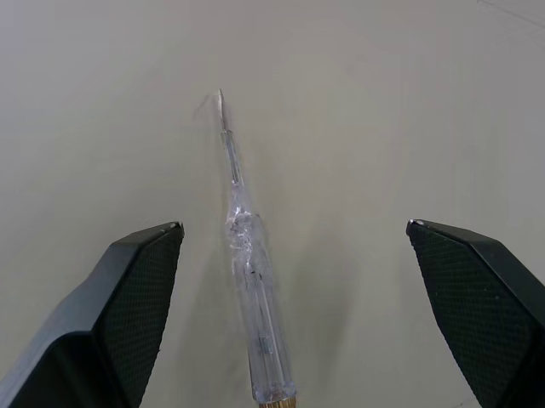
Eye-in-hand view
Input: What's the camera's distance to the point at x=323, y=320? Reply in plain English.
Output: The point at x=323, y=320 is at a depth of 12.9cm.
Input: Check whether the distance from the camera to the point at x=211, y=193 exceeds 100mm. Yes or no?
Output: Yes
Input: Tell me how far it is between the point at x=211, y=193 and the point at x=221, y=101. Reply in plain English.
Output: In the real scene, the point at x=211, y=193 and the point at x=221, y=101 are separated by 5.0cm, point to point.
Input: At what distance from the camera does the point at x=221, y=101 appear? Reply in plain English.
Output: The point at x=221, y=101 sits 16.3cm from the camera.
